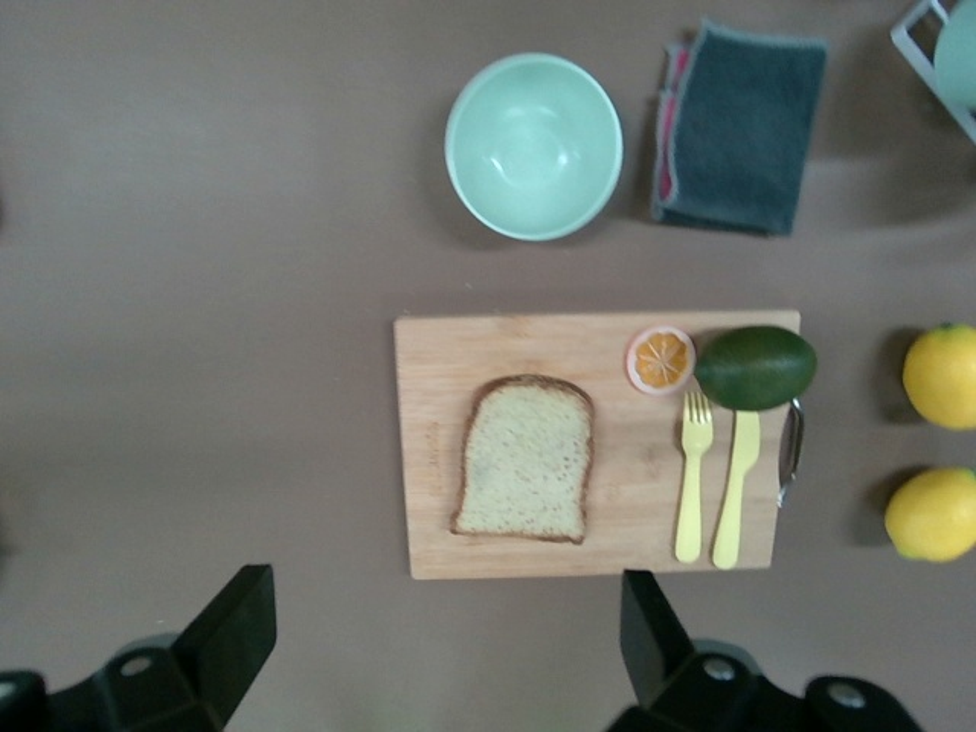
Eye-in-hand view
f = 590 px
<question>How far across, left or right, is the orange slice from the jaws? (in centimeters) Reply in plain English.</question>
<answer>Taken left-right from the claw, the orange slice is located 15.2 cm right.</answer>
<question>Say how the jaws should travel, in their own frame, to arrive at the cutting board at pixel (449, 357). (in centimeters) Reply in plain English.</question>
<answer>In the end effector's own frame, reaching the cutting board at pixel (449, 357) takes a move of 2.1 cm left, 3.2 cm up and 32.2 cm forward.</answer>
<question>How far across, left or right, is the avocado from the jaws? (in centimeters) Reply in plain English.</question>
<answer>Taken left-right from the claw, the avocado is located 20.5 cm right.</answer>
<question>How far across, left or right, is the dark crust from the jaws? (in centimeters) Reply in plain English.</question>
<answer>Taken left-right from the claw, the dark crust is located 4.0 cm right.</answer>
